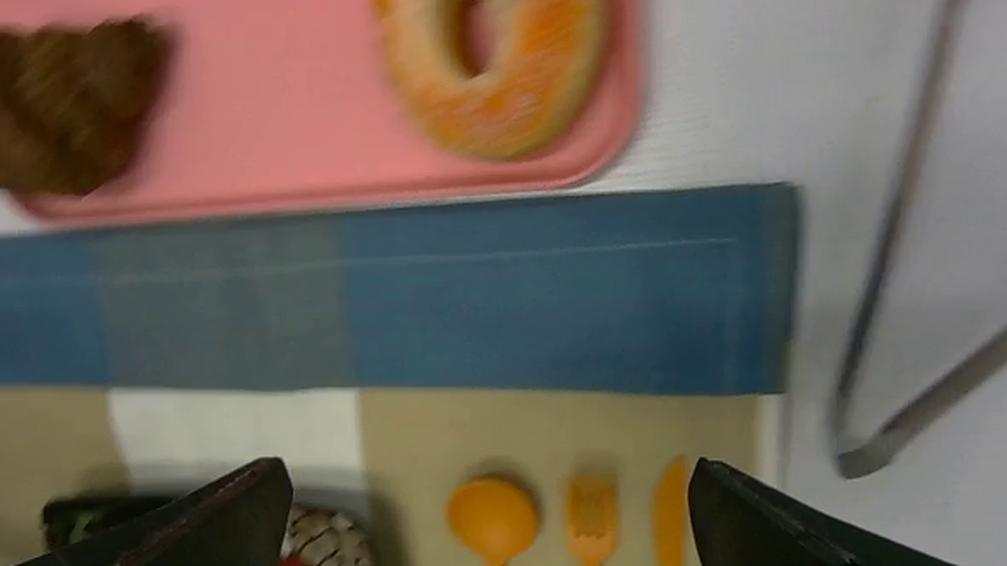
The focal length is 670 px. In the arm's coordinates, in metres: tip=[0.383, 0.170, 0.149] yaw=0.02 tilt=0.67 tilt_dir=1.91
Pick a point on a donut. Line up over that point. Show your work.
Donut: at (500, 111)
Spot straight below the gripper: (570, 353)
Gap right in the picture ≈ -0.021 m
Gap up in the picture ≈ 0.091 m
Picture right, in the arm's axes = (cos(yaw), sin(yaw)) = (cos(0.02), sin(0.02)) = (1.000, 0.020)
Picture up, in the arm's axes = (-sin(yaw), cos(yaw)) = (-0.020, 1.000)
Move = gap right · picture right + gap up · picture up = -0.021 · (1.000, 0.020) + 0.091 · (-0.020, 1.000) = (-0.023, 0.091) m
New position = tip + move = (0.383, 0.170) + (-0.023, 0.091) = (0.360, 0.261) m
Length of the move = √((-0.023)² + 0.091²) = 0.094 m
Already lined up (within 0.02 m)? 0.094 ≥ 0.02, so no
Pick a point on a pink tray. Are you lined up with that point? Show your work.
Pink tray: at (276, 116)
Spot straight below the gripper: (570, 353)
Gap right in the picture ≈ -0.128 m
Gap up in the picture ≈ 0.100 m
Picture right, in the arm's axes = (cos(yaw), sin(yaw)) = (cos(0.02), sin(0.02)) = (1.000, 0.020)
Picture up, in the arm's axes = (-sin(yaw), cos(yaw)) = (-0.020, 1.000)
Move = gap right · picture right + gap up · picture up = -0.128 · (1.000, 0.020) + 0.100 · (-0.020, 1.000) = (-0.130, 0.097) m
New position = tip + move = (0.383, 0.170) + (-0.130, 0.097) = (0.253, 0.267) m
Length of the move = √((-0.130)² + 0.097²) = 0.162 m
Lined up (within 0.02 m)? 0.162 ≥ 0.02, so no
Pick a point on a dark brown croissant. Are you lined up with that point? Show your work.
Dark brown croissant: at (50, 103)
Spot straight below the gripper: (570, 353)
Gap right in the picture ≈ -0.209 m
Gap up in the picture ≈ 0.104 m
Picture right, in the arm's axes = (cos(yaw), sin(yaw)) = (cos(0.02), sin(0.02)) = (1.000, 0.020)
Picture up, in the arm's axes = (-sin(yaw), cos(yaw)) = (-0.020, 1.000)
Move = gap right · picture right + gap up · picture up = -0.209 · (1.000, 0.020) + 0.104 · (-0.020, 1.000) = (-0.211, 0.100) m
New position = tip + move = (0.383, 0.170) + (-0.211, 0.100) = (0.172, 0.270) m
Length of the move = √((-0.211)² + 0.100²) = 0.233 m
Lined up (within 0.02 m)? 0.233 ≥ 0.02, so no
